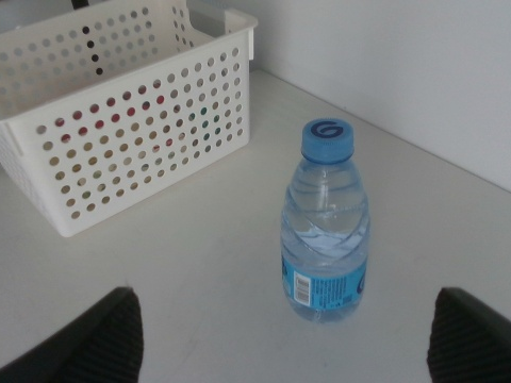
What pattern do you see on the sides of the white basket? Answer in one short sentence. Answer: Its sides are covered with rows of round holes.
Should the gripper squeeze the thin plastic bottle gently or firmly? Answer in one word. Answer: Gently
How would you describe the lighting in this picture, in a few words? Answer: Dim, soft and fairly even
Tell me whether the spot at (125, 117) sits left of the fingers. Answer: Yes
